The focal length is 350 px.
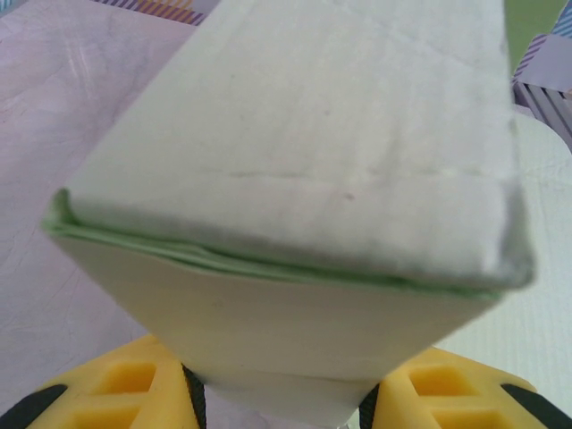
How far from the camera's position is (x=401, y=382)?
0.063 metres

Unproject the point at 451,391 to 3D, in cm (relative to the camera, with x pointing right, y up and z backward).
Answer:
(3.2, -3.3, -6.6)

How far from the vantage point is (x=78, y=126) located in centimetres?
33.0

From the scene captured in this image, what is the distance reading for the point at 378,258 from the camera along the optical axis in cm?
4.2

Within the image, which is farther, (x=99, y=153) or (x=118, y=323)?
(x=118, y=323)

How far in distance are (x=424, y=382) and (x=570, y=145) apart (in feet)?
1.793

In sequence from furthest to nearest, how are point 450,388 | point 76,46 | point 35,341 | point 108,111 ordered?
1. point 76,46
2. point 108,111
3. point 35,341
4. point 450,388

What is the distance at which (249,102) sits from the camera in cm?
4.8

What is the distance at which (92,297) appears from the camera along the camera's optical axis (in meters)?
0.234

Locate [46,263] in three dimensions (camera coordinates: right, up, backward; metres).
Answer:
(-0.164, -0.033, -0.243)

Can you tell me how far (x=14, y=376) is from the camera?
199 millimetres

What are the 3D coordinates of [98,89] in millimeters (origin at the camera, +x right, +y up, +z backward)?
(-192, 133, -368)

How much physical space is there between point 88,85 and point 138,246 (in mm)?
402

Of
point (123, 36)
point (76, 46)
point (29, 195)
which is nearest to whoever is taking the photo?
point (29, 195)

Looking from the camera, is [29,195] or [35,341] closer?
[35,341]

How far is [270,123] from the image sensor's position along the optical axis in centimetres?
4.7

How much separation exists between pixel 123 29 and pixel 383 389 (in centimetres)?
52.1

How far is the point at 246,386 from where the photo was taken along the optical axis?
0.079 m

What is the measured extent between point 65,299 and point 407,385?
0.238 m

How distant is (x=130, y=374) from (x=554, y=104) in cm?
67.6

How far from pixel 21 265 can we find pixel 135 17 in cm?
38.7

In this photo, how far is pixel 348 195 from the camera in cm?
4.4

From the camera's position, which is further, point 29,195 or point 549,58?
point 549,58
